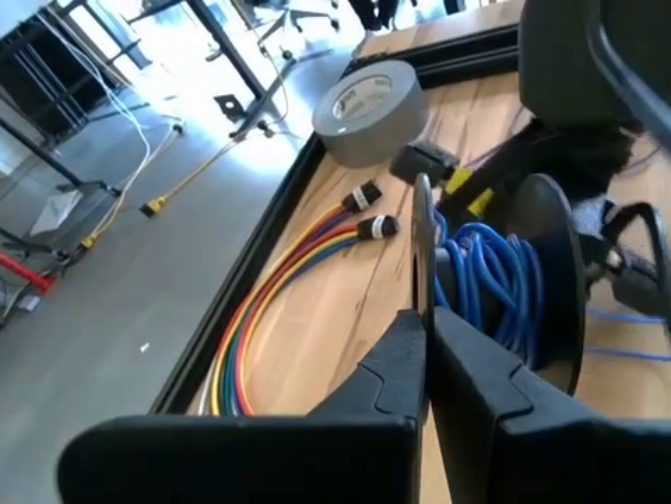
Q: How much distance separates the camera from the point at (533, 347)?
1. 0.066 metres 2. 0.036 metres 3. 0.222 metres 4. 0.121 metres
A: 4
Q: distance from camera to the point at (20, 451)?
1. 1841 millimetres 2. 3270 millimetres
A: 1
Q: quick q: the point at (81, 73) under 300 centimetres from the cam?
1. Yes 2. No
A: 2
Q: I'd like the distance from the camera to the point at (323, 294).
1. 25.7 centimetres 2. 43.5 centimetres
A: 2
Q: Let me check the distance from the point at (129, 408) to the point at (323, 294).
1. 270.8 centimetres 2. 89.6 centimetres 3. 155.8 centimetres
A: 3
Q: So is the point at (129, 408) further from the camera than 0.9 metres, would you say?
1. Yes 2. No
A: 1
